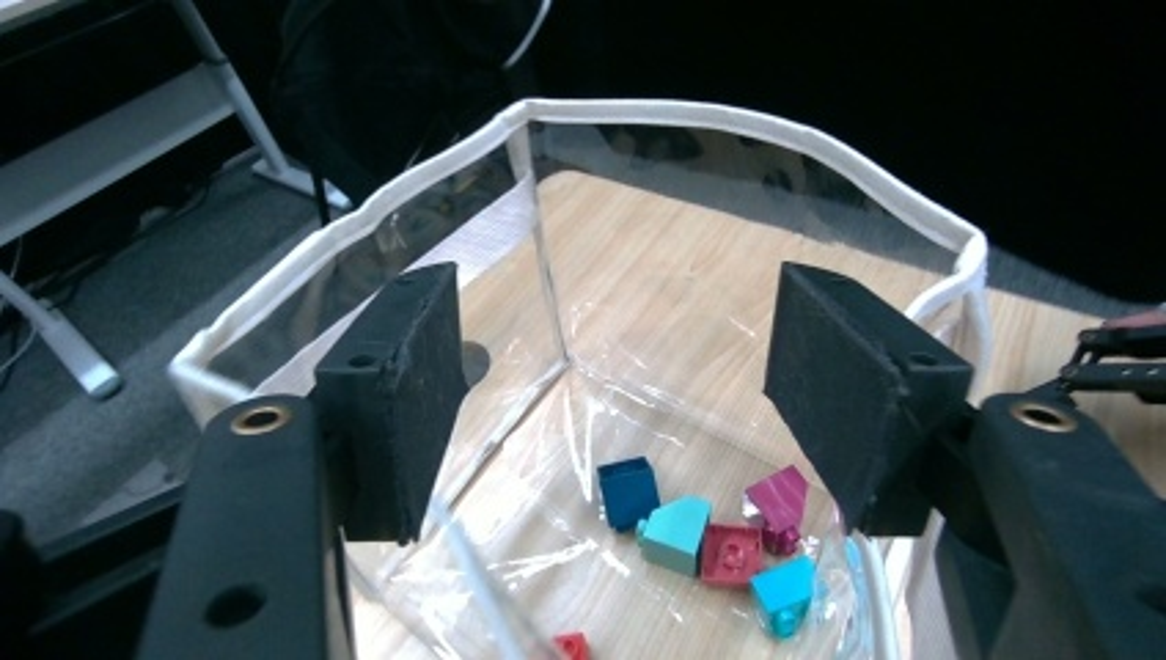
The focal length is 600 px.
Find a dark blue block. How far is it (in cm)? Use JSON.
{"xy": [628, 490], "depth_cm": 34.2}
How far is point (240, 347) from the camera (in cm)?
21.2
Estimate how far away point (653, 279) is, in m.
0.491
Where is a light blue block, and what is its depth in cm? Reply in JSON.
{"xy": [669, 532], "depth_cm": 31.7}
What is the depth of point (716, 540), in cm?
33.2
